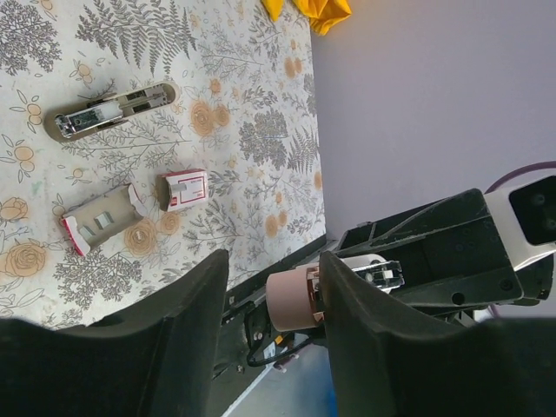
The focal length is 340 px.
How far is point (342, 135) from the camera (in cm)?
78.8
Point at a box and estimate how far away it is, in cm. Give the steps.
Position in the image: (184, 188)
Edge pixels: (179, 172), (185, 207)
Apparent size = √((185 − 179)² + (207 − 172)²) = 36 px
Physical size ≈ 4.1 cm
Distance from the camera = focal length × physical size / apparent size = 340 × 4.1 / 36 = 38.7 cm
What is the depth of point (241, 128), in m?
0.505
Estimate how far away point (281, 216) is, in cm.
60.7
